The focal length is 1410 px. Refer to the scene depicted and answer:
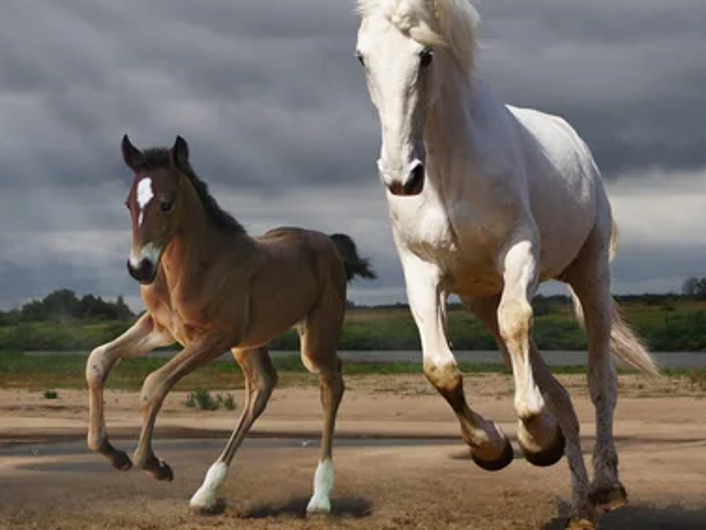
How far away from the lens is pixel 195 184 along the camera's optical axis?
430 inches

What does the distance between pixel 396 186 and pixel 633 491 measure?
539cm

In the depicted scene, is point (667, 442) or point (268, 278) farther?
point (667, 442)

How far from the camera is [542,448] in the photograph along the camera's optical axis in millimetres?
7418

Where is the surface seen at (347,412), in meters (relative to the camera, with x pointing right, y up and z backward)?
(-0.08, -2.25, -21.42)

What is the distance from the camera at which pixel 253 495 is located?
11.2m

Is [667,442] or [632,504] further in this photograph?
[667,442]

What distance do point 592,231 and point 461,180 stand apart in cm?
200

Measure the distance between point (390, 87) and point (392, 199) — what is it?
0.95 m

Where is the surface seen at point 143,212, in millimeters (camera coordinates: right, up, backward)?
(-1507, 377, -10133)

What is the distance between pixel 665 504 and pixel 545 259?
123 inches

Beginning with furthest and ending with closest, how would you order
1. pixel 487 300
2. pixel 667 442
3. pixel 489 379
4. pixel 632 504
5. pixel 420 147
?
1. pixel 489 379
2. pixel 667 442
3. pixel 632 504
4. pixel 487 300
5. pixel 420 147

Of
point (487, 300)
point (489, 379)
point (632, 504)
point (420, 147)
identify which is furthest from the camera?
point (489, 379)

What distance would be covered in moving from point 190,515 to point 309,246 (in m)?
2.48

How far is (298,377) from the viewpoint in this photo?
32.4m

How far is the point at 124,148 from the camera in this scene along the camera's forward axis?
10.4 meters

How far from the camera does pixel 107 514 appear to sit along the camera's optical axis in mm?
10084

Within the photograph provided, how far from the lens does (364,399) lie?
79.5 feet

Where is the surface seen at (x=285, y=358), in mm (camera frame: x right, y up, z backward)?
(-2015, -2798, -42159)

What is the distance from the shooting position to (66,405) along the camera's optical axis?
929 inches

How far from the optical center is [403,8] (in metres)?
7.10

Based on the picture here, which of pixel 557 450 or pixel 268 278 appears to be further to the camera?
pixel 268 278

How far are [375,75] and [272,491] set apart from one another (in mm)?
5131
